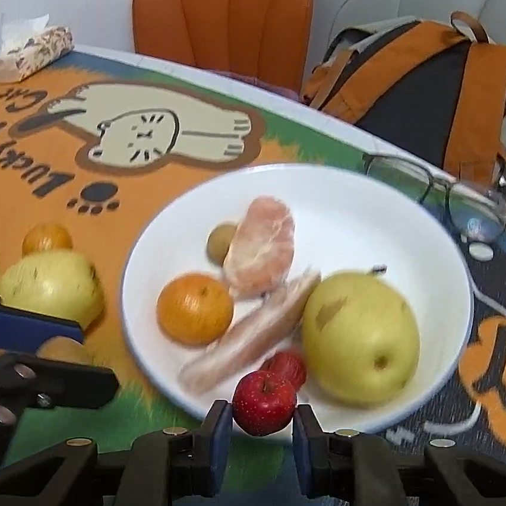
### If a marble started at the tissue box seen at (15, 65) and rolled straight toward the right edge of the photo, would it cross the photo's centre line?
yes

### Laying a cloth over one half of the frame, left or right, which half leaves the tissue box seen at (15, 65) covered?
left

